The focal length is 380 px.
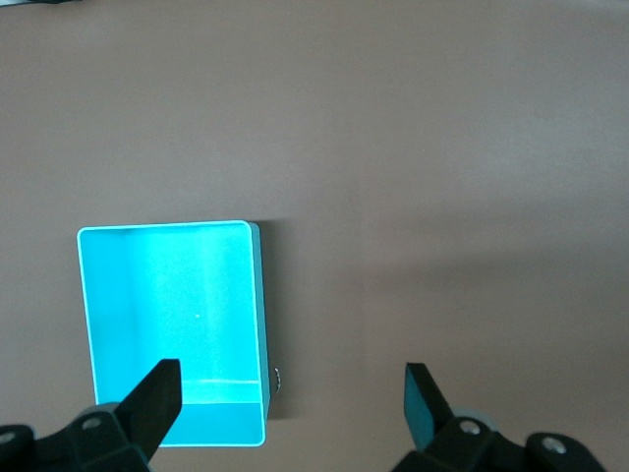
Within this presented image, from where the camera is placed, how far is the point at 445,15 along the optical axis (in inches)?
22.18

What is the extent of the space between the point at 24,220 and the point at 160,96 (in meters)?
0.31

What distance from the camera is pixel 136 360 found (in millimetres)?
627

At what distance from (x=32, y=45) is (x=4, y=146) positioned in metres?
0.16

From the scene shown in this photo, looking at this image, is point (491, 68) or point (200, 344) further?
point (200, 344)

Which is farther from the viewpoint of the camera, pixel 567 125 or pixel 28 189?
pixel 28 189

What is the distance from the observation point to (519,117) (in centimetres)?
57.4

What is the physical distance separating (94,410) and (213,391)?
0.58 m

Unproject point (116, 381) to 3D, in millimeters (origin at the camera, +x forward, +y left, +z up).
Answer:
(580, 309, -216)

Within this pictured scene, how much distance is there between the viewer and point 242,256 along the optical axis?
0.61m

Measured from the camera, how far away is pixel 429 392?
0.409 feet

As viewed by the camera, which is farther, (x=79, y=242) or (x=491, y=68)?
(x=491, y=68)

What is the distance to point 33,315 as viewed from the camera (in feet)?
2.09

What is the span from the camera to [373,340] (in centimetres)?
61.9

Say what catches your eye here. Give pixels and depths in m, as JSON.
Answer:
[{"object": "cyan bin", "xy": [172, 329], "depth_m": 0.630}]

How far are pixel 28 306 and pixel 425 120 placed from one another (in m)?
0.72

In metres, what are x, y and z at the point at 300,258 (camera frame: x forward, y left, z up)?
(0.610, 0.028, -0.029)

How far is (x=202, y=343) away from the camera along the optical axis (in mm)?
630
